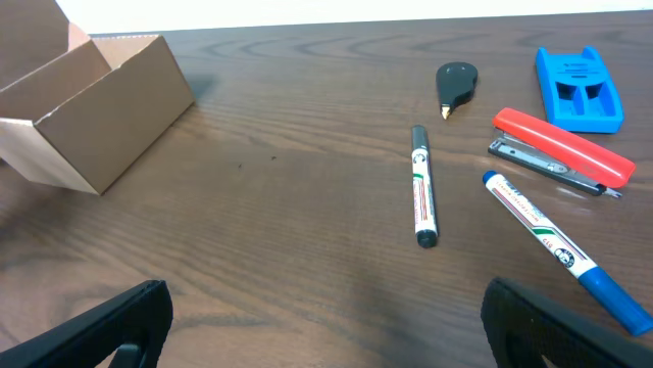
What's the planar correction from the current tool axis to the blue-capped marker @ (x=626, y=311)? Reply in plain English.
Answer: Roughly 17.2cm to the right and 7.3cm down.
What's the planar correction from the current tool axis to the blue case @ (x=582, y=98)? Reply in plain English.
Answer: Roughly 23.9cm to the right and 1.6cm up.
How long is a straight line from the fingertips to the black-capped marker @ (x=422, y=189)? Reply in plain English.
Answer: roughly 19.9cm
What distance along the pointing axis separates the jaws from the blue case @ (x=582, y=98)? Reply in plain English.
Answer: About 24.0cm along the axis.
Robot self-check: advance 9cm in gripper direction; still short of the blue-capped marker @ (x=626, y=311)? Return a boolean.
Answer: false
